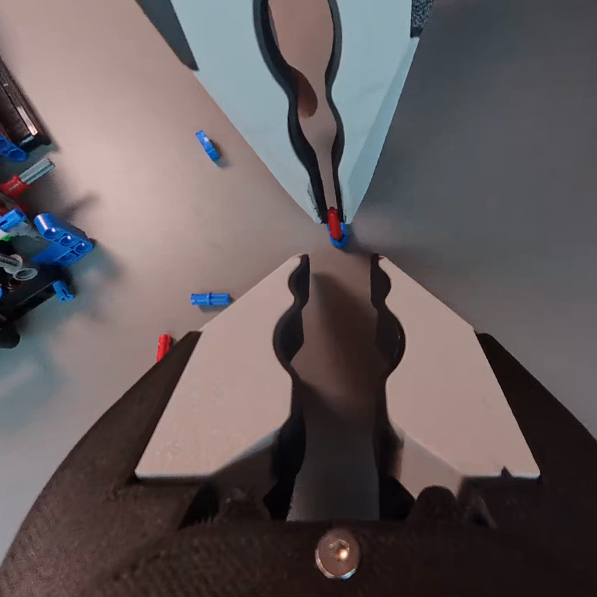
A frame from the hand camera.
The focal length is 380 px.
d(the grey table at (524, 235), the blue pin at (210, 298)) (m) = 0.131
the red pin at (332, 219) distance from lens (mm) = 142
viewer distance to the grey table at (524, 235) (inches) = 5.7
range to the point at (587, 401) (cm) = 12.6
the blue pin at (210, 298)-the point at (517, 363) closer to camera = point at (517, 363)
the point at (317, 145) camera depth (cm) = 17.2
